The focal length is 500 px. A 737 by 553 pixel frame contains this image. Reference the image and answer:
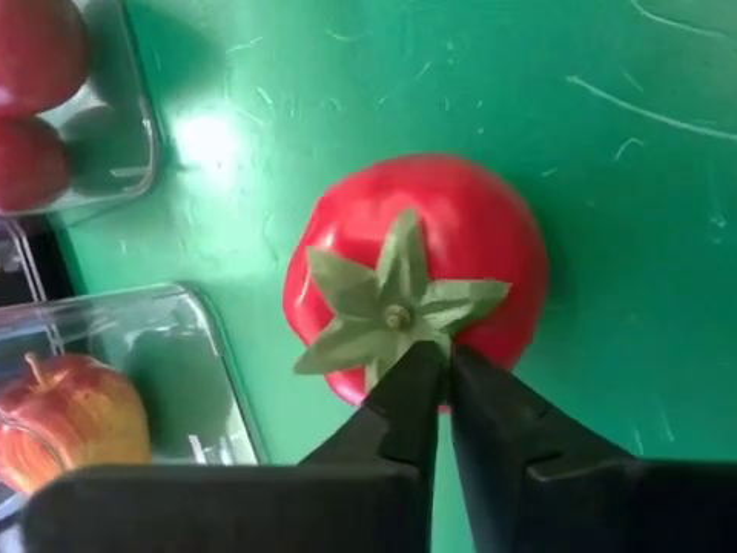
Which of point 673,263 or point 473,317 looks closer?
point 473,317

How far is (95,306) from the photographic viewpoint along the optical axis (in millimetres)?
328

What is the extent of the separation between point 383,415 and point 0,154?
270 millimetres

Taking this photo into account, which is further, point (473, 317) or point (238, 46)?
point (238, 46)

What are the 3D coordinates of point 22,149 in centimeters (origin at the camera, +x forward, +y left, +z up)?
(26.0, 17.4, 6.4)

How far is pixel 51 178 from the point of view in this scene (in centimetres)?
27.5

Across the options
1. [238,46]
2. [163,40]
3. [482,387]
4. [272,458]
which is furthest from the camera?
[272,458]

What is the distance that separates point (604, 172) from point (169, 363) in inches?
9.81

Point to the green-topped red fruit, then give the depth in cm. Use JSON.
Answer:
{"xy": [421, 263], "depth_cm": 10.9}

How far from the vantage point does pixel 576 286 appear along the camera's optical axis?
143 millimetres

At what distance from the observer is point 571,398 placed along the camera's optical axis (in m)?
0.152

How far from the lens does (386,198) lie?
11.5cm

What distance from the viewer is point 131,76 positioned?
249mm

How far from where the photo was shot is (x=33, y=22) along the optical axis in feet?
0.730

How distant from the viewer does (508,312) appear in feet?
0.362

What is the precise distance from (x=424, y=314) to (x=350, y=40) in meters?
0.111

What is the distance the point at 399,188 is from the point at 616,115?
6.3 centimetres

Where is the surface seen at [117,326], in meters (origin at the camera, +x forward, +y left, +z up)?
(0.317, 0.155, -0.031)
